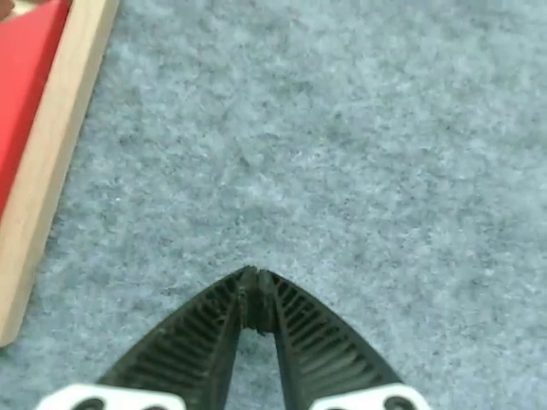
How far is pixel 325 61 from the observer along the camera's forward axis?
0.438 ft

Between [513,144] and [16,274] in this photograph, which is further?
[513,144]

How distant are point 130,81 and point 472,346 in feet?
0.480

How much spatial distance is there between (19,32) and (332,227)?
115mm

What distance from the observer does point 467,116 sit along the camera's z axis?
13.7 cm

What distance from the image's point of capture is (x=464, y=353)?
0.436ft

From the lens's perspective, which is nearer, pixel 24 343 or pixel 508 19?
pixel 24 343

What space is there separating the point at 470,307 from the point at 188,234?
3.92 inches

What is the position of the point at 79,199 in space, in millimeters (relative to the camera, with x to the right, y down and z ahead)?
(-65, -2, 125)

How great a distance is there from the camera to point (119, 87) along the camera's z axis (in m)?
0.128

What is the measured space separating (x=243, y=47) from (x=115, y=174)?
0.060 m

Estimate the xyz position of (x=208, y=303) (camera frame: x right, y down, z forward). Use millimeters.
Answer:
(-20, 26, 103)

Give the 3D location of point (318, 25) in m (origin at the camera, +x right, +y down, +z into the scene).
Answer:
(0.012, -0.063, 0.134)

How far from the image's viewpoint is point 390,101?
0.441 feet

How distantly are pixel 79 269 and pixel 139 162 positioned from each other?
0.039 m

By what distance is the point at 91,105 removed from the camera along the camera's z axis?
0.417ft

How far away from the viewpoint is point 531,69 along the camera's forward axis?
141 mm

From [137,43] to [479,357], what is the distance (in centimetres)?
15.8

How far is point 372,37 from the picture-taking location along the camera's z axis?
13.6cm

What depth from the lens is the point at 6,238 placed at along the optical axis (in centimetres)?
11.3

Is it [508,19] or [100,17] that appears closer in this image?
[100,17]
